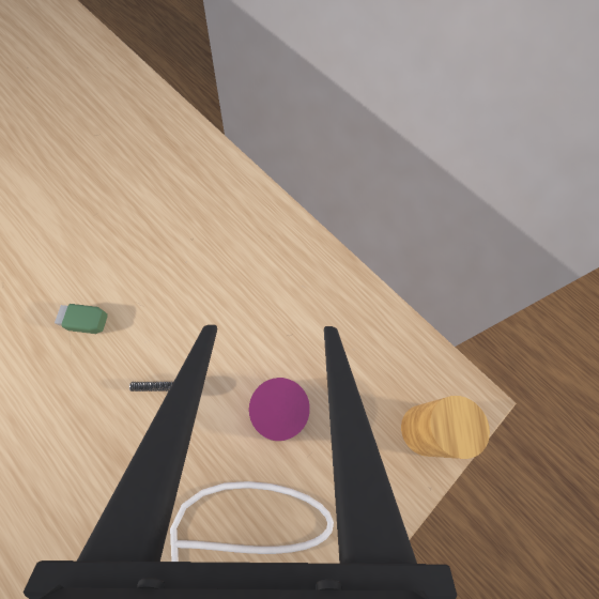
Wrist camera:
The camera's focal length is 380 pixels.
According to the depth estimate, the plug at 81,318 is 38.2 centimeters from the camera.
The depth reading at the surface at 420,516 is 35.3 centimeters.
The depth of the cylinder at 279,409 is 35.3 centimeters.
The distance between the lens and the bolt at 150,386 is 36.7 centimeters.
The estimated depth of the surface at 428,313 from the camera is 104.3 centimeters.
